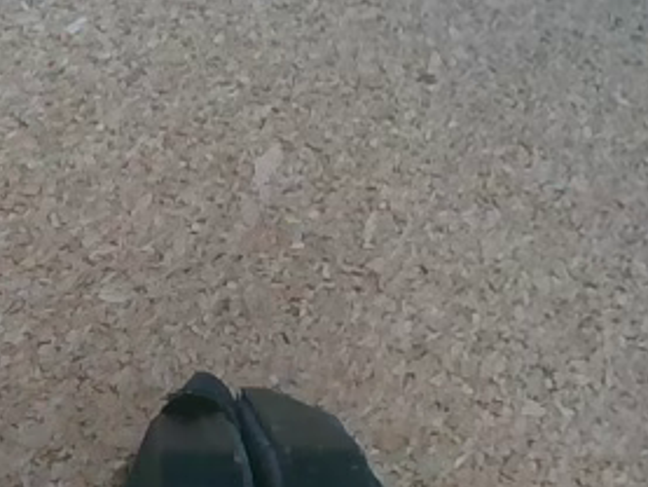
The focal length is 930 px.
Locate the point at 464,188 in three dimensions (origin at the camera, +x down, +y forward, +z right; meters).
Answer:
(-0.007, 0.136, 0.019)

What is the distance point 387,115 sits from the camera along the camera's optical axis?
143 millimetres

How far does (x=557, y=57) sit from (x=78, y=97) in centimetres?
8.0

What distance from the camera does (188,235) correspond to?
0.392 ft

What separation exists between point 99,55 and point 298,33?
0.033m

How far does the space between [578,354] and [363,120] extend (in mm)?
46

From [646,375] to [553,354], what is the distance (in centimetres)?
1.2

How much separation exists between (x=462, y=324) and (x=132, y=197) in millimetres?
46

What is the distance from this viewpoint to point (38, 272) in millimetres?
110

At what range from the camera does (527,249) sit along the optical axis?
0.131 m

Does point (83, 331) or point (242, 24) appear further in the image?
point (242, 24)

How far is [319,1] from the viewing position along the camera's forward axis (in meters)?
0.160

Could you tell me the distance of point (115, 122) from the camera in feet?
0.427

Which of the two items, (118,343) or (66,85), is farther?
(66,85)

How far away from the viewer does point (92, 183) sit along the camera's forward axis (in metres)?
0.122

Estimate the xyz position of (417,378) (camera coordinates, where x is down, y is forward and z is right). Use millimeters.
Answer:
(16, 113, 11)

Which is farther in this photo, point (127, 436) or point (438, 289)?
point (438, 289)

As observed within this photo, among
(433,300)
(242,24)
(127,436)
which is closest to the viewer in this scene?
(127,436)

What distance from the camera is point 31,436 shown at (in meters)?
0.095

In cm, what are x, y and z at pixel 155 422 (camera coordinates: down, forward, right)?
(1.9, 9.3, -1.7)

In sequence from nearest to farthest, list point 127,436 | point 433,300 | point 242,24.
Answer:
point 127,436 < point 433,300 < point 242,24

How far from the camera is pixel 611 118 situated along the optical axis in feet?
0.507

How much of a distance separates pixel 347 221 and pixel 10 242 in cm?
4.5
